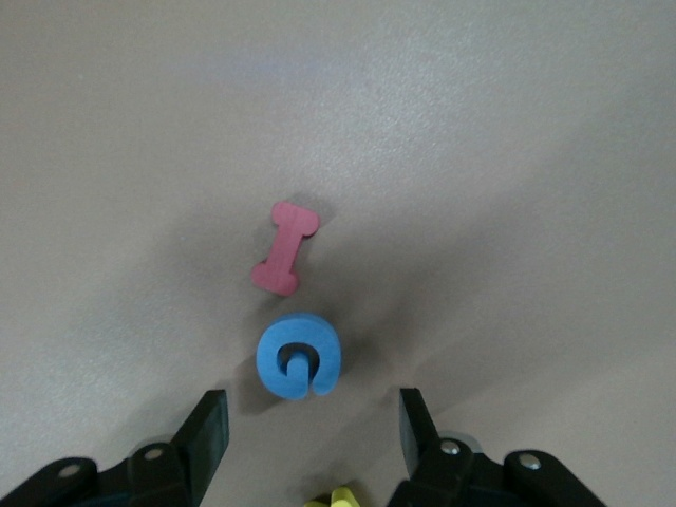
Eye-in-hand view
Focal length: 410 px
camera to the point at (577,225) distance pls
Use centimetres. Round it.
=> about 15 centimetres
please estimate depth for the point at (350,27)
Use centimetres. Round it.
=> about 14 centimetres
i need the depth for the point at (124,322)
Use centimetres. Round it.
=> about 16 centimetres
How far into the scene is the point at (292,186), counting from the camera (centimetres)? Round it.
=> about 15 centimetres
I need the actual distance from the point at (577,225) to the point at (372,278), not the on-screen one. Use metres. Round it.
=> about 0.08 metres
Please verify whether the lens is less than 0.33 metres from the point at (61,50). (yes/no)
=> yes
